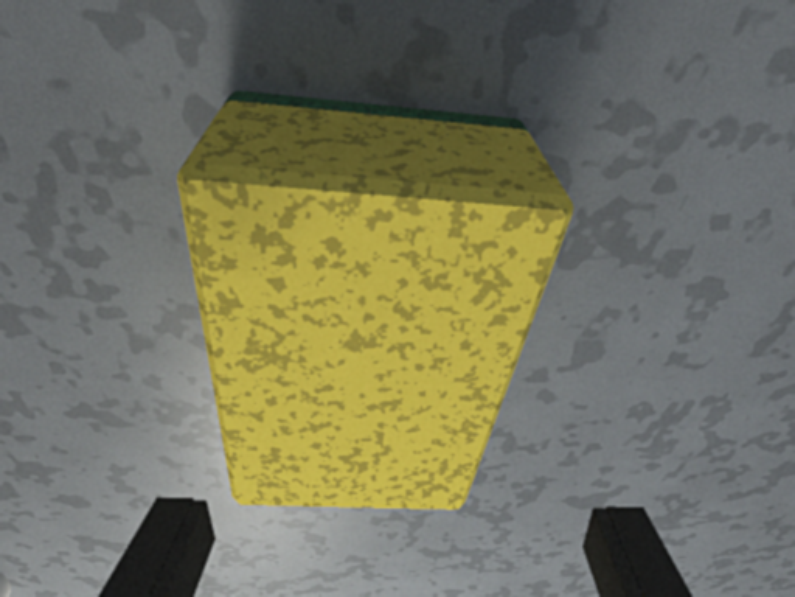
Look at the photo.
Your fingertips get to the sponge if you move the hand 0.7 centimetres left, 3.2 centimetres up and 2.7 centimetres forward.
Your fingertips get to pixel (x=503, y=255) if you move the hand 1.9 centimetres right, 4.0 centimetres up and 2.7 centimetres forward.
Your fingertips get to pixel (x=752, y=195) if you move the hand 9.3 centimetres right, 3.8 centimetres up and 7.3 centimetres forward.
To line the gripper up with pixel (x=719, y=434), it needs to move 12.8 centimetres right.
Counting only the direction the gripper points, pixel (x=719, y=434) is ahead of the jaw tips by 9.7 centimetres.
